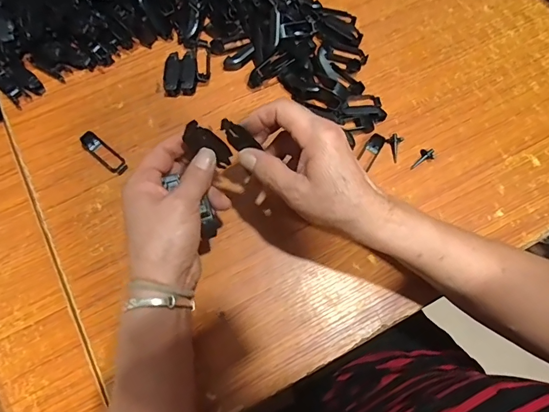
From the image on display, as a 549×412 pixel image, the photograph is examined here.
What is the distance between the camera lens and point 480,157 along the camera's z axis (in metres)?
0.43

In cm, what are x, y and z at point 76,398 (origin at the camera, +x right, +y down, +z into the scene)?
(-17.7, 17.2, 35.0)

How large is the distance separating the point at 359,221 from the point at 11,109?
396 millimetres

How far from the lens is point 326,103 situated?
1.428 feet

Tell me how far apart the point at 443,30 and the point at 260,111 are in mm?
304

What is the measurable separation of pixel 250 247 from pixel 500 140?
0.979 feet

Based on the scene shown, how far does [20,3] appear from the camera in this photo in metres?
0.39

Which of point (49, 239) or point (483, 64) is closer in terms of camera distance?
point (49, 239)

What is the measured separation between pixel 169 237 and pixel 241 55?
0.833 ft

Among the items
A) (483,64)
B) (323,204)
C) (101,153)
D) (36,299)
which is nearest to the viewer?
(323,204)

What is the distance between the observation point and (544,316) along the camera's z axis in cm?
29.8

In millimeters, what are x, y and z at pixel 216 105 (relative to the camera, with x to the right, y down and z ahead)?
(-66, -114, 443)

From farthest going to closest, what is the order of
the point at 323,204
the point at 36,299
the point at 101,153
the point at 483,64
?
the point at 483,64 → the point at 101,153 → the point at 36,299 → the point at 323,204

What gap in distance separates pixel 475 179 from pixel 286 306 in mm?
242

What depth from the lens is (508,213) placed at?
40.6 centimetres

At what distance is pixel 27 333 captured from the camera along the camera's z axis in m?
0.37

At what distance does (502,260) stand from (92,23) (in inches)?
17.80

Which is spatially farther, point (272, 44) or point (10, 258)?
point (272, 44)

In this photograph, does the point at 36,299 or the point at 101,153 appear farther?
the point at 101,153

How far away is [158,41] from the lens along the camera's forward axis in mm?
463

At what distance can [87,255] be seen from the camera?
38.8cm

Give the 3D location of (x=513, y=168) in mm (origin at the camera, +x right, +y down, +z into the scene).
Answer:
(257, -41, 421)

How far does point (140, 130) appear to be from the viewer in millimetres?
427
